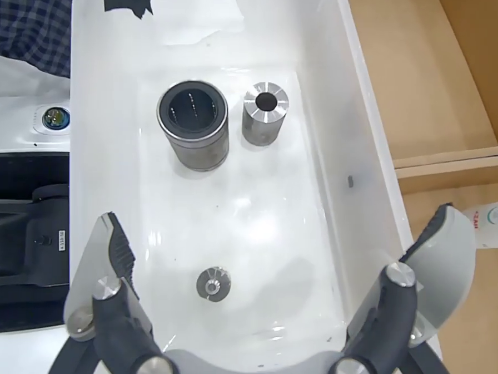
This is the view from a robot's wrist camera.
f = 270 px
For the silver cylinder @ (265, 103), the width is four centimetres.
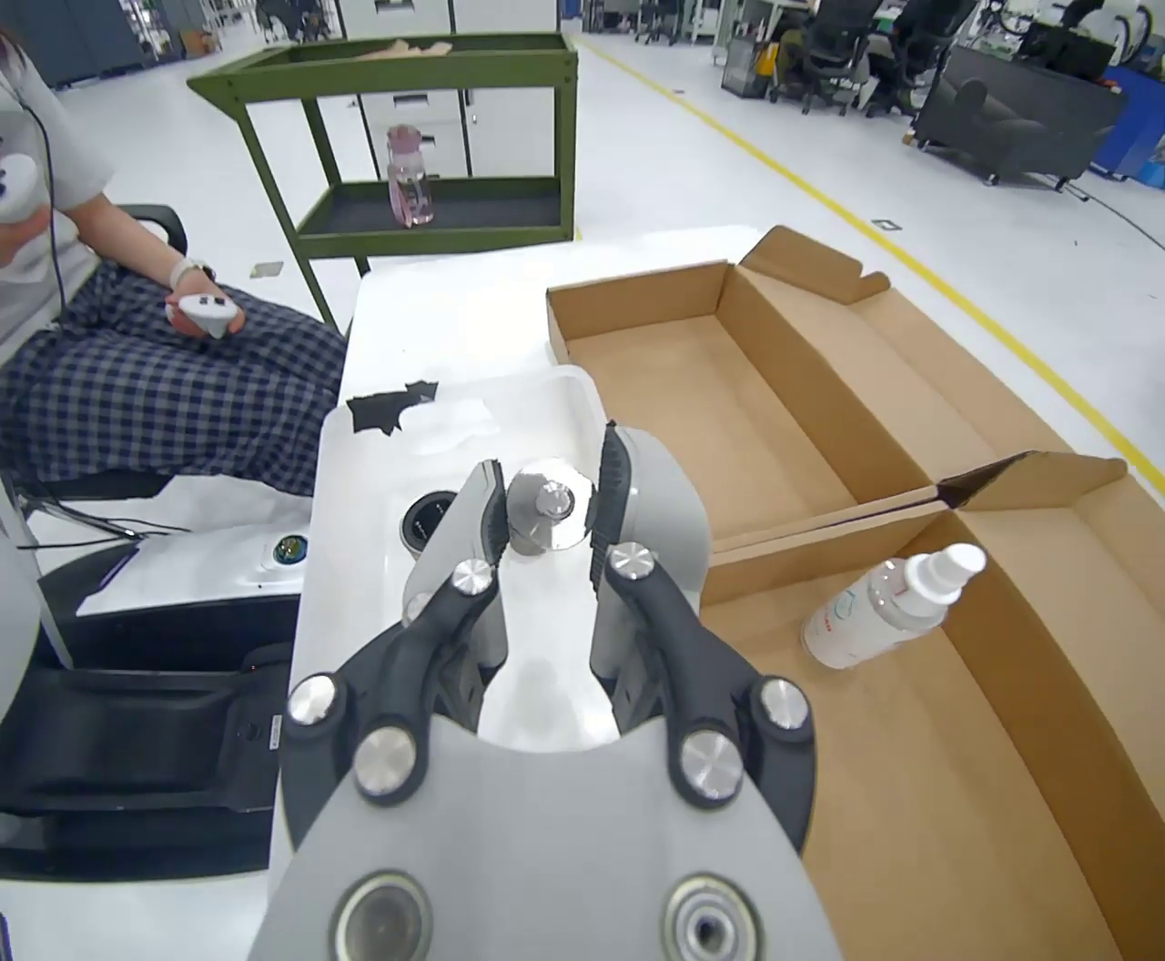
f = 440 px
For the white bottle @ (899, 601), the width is four centimetres.
